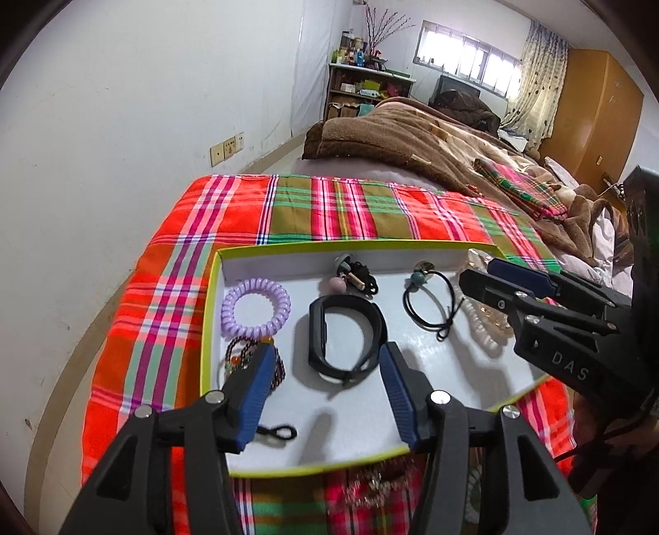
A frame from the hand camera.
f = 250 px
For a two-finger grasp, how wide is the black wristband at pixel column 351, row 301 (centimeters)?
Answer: 5.1 cm
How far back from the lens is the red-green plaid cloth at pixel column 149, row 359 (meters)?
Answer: 0.141 m
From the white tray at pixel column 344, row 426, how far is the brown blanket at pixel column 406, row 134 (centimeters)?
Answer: 55.6 cm
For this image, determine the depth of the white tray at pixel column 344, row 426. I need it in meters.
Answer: 0.135 m
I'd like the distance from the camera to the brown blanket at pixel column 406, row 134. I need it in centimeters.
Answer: 46.8 cm
